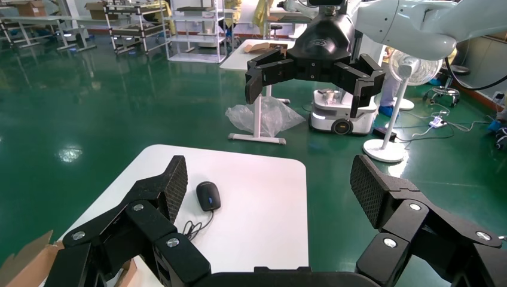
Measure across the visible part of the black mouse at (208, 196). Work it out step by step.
Real span ~ 5.2 cm
Endpoints: (198, 199), (219, 193)
Span in pixels = sqrt((219 - 198)**2 + (199 - 193)**2) = 22 px
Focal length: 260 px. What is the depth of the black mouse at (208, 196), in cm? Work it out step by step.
Depth = focal length * real span / span in pixels = 260 * 5.2 / 22 = 61.5 cm
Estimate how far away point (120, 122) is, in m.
2.08
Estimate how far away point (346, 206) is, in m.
1.28
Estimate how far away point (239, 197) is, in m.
0.70
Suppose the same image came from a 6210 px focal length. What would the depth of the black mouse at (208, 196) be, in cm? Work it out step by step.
Depth = focal length * real span / span in pixels = 6210 * 5.2 / 22 = 1467.8 cm
